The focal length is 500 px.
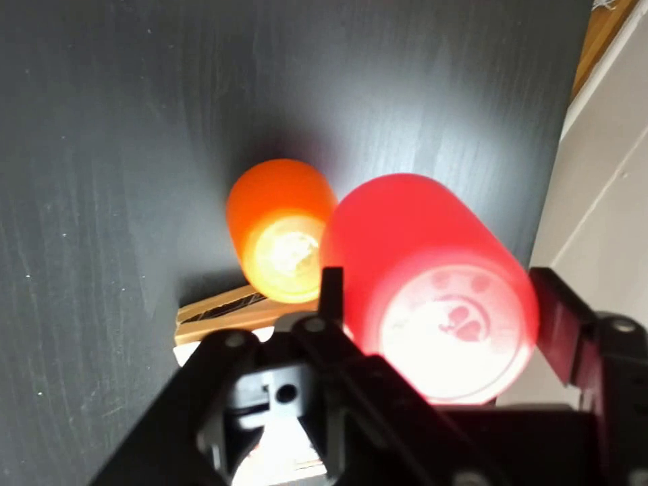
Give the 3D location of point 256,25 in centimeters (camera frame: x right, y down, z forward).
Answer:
(-4.0, -13.0, 29.9)

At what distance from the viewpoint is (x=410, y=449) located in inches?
2.90

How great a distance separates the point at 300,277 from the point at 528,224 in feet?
0.647

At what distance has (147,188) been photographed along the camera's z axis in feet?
1.044

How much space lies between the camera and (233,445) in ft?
0.367

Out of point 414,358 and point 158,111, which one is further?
point 158,111

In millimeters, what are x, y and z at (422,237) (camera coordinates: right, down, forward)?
(30, -2, 152)

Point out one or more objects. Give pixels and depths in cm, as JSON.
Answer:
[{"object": "pink cup", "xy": [410, 227], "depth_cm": 16.1}]

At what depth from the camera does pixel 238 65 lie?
0.304m

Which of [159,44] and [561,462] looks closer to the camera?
[561,462]

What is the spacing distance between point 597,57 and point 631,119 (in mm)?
170

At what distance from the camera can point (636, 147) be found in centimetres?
66.8

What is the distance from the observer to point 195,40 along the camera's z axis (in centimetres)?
29.6

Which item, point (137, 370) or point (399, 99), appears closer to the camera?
point (399, 99)

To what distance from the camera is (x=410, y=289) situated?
0.469ft

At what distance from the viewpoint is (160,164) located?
0.315 meters

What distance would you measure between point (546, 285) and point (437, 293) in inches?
1.34

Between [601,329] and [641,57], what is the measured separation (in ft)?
2.644
